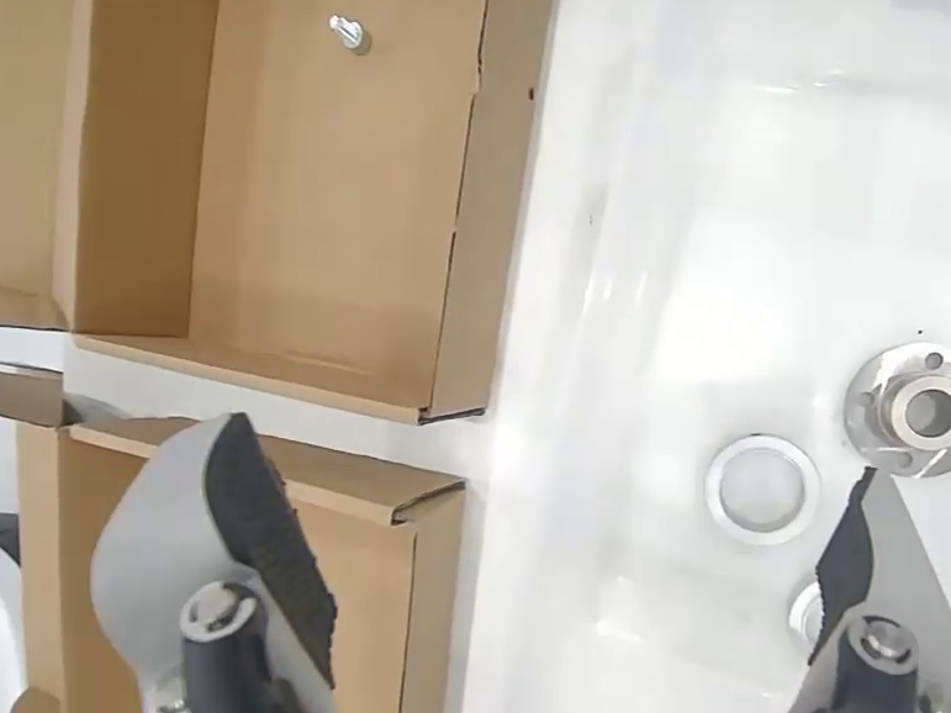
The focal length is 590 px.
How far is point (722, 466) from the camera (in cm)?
26.1
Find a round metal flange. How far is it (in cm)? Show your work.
Pixel: (917, 408)
Edges: (918, 343), (918, 476)
Size in the image = 476 − 343 = 133 px
Real size ≈ 5.6 cm
Distance from the camera = focal length × real size / size in the image = 590 × 5.6 / 133 = 24.8 cm
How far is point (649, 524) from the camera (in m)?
0.288
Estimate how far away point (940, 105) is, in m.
0.235
